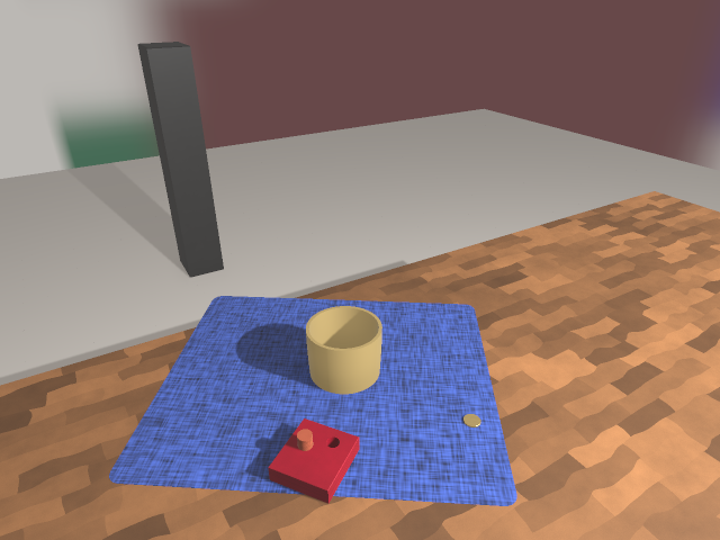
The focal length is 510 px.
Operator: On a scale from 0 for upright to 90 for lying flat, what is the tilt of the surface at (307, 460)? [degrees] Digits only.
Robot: 90
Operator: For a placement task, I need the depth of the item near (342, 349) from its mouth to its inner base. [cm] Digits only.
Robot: 6.9
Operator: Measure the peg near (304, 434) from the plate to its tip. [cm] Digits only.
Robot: 1.5
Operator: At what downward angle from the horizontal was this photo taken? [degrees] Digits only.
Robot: 29
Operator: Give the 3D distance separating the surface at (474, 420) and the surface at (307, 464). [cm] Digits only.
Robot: 20.9
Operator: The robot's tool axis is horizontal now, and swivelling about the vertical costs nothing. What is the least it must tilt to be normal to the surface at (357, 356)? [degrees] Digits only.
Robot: 0
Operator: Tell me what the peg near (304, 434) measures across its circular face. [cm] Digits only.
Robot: 1.7
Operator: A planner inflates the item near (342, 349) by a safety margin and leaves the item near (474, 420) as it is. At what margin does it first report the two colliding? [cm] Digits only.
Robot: 12.4
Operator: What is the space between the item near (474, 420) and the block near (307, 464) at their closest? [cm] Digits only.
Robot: 13.2
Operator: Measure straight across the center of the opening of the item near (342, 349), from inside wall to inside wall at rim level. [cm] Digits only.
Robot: 9.1
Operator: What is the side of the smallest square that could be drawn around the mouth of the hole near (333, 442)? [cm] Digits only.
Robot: 1.5
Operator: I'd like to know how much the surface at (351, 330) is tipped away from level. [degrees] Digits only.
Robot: 88
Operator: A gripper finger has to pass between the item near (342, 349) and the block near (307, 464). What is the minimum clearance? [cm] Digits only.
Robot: 6.9
